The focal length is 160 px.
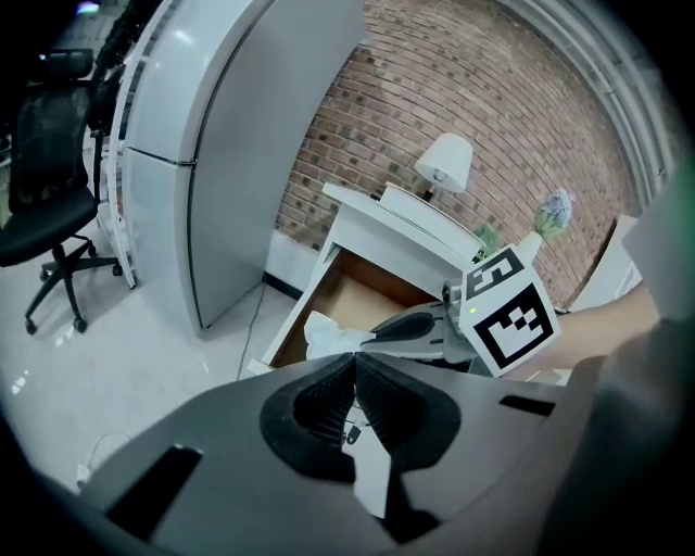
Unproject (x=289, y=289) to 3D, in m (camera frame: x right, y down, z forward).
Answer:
(-0.381, 0.085, 0.995)

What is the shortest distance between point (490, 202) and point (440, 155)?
16.86 inches

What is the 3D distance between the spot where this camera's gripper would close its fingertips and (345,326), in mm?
261

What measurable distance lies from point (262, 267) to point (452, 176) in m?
1.034

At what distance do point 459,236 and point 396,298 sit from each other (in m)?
0.231

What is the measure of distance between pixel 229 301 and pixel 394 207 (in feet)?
2.770

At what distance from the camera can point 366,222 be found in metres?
0.266

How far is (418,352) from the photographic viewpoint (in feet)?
0.451

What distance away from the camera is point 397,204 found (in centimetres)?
27.8

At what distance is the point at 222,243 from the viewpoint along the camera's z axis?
1.634 feet

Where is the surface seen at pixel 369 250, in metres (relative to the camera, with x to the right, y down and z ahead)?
(0.036, -0.046, 0.291)

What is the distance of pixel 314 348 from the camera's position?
0.213 meters

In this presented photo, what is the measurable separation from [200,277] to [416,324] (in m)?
0.656

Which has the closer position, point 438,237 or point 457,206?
point 438,237

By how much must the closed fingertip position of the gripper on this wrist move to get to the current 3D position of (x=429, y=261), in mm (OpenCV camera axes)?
(132, -80, 162)

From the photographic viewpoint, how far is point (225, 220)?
18.20 inches

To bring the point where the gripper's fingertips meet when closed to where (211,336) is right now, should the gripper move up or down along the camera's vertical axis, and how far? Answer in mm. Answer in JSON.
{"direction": "down", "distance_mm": 218}

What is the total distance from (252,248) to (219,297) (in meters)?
0.273

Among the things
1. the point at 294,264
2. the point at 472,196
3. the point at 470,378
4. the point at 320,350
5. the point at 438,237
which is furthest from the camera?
the point at 294,264

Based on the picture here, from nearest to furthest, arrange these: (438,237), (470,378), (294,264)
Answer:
(470,378) < (438,237) < (294,264)

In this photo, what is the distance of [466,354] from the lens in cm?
11.1

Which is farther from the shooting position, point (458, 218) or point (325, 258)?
point (458, 218)

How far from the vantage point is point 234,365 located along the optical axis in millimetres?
557

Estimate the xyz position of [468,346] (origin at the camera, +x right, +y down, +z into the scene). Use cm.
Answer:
(10.0, 6.0, 11.5)

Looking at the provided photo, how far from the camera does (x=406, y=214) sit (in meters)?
0.282

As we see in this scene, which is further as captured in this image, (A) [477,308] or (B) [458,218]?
(B) [458,218]

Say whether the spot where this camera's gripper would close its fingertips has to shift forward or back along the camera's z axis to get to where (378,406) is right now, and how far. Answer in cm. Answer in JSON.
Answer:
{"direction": "back", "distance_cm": 3.3}
